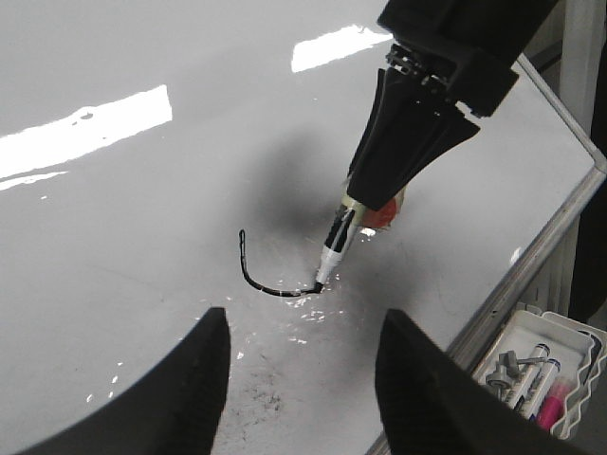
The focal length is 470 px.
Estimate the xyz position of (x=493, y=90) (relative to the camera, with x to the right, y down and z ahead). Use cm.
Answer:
(8.5, -5.3, 21.1)

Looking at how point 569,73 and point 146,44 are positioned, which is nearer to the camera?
point 146,44

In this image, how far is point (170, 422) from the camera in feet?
0.22

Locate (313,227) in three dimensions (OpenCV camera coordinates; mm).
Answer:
(6, 12, 313)

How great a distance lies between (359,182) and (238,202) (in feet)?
0.26

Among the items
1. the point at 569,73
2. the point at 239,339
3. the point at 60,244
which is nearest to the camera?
the point at 60,244

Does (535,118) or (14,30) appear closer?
(14,30)

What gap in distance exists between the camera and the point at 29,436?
19.5 cm

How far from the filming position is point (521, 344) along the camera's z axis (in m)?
0.54

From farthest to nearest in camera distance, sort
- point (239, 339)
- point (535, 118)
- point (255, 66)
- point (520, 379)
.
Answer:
point (535, 118), point (520, 379), point (255, 66), point (239, 339)

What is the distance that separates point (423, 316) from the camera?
0.33 m

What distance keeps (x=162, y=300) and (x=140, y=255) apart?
0.03 m

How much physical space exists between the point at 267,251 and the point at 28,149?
5.48 inches

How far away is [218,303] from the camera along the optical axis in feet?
0.85

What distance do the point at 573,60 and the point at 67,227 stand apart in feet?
1.94

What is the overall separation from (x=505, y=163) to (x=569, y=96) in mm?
213

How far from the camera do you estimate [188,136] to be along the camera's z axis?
292 mm

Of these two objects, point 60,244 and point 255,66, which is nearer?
point 60,244

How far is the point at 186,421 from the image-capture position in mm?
79

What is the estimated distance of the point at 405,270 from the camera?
0.34m

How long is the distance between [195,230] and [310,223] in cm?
8.0

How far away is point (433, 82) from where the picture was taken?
236 mm

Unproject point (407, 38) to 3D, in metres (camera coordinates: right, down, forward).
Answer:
(0.050, -0.082, 0.227)
